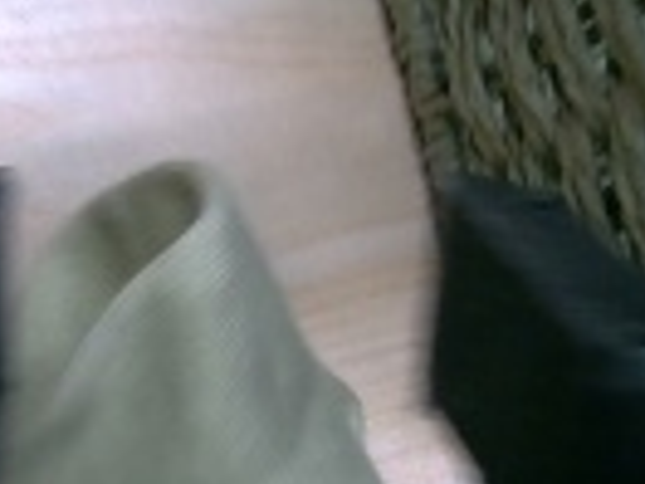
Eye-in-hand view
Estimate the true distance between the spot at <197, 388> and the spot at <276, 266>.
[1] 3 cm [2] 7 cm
1
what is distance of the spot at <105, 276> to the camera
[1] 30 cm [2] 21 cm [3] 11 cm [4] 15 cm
4
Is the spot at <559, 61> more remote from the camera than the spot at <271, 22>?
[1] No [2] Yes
1
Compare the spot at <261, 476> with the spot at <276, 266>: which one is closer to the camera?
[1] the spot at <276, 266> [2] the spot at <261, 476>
2
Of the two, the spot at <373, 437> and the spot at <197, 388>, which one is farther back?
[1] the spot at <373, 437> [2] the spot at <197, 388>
1
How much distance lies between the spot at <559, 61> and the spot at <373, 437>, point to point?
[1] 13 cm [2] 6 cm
2
